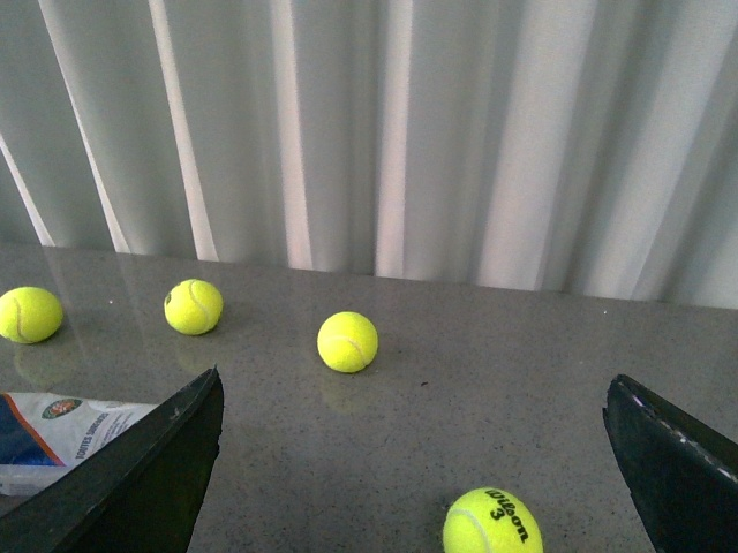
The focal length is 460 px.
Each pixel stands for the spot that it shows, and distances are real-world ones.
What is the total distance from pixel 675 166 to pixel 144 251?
30.87 inches

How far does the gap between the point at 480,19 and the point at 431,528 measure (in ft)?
1.744

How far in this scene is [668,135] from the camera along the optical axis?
55.7 centimetres

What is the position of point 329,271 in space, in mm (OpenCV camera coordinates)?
(-64, -17, 730)

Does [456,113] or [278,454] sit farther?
[456,113]

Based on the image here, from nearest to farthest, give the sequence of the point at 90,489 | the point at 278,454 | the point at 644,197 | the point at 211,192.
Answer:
the point at 90,489 → the point at 278,454 → the point at 644,197 → the point at 211,192

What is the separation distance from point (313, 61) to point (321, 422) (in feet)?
1.390

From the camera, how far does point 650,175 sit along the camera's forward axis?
0.587 meters

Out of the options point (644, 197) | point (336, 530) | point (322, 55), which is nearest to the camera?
point (336, 530)

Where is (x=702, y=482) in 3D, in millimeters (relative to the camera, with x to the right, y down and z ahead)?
(54, 33, 74)

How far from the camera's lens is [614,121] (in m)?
0.579

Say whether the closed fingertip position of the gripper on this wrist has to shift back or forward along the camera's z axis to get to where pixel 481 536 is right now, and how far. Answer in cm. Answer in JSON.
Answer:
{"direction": "forward", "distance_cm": 19.4}

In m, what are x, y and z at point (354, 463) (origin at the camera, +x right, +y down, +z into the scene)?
(-0.013, 0.165, 0.414)

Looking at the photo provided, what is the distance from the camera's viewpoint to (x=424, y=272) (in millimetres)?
706

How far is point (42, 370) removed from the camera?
512mm

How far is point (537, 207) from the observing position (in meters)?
0.628

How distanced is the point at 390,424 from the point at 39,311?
419mm

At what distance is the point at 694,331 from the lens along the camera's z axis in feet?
2.010

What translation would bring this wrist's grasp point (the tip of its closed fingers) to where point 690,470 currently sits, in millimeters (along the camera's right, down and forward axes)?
(46, 9, -24)

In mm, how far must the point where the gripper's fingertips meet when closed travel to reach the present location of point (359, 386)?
412

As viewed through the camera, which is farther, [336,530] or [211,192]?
[211,192]

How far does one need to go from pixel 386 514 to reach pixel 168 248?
0.584 metres

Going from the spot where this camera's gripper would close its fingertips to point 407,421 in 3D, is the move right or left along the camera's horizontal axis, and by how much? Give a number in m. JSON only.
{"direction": "right", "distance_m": 0.030}

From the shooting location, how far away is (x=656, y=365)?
0.548 m

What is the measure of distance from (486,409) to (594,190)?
35.8 centimetres

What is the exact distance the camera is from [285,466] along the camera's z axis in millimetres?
411

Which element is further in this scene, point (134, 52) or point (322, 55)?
point (134, 52)
